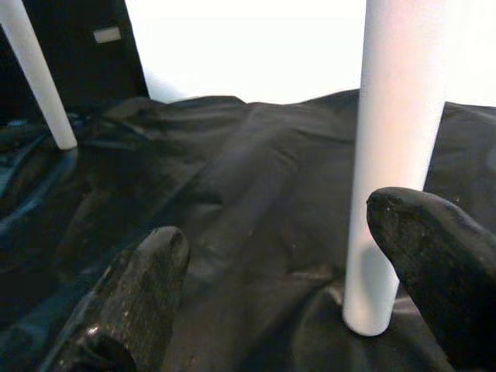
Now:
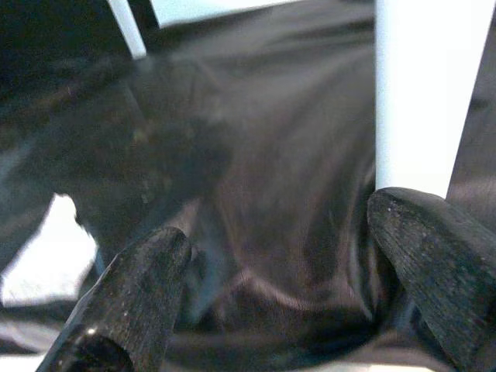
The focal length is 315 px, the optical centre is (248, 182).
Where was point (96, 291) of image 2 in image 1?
on the gripper
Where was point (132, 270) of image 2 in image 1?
on the gripper
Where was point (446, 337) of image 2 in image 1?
on the gripper
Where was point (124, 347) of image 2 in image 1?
on the gripper
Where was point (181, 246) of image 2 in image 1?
on the gripper
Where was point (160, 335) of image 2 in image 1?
on the gripper
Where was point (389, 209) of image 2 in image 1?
on the gripper
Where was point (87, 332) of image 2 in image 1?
on the gripper
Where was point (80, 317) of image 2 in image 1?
on the gripper
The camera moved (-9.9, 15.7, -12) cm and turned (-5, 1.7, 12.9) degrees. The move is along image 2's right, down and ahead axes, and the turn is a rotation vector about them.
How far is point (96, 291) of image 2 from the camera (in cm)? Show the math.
In image 1: it moves with the camera, so can't triangulate
Estimated depth ~ 6.7 cm
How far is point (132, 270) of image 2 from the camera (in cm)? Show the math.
In image 1: it moves with the camera, so can't triangulate
Estimated depth ~ 7.2 cm
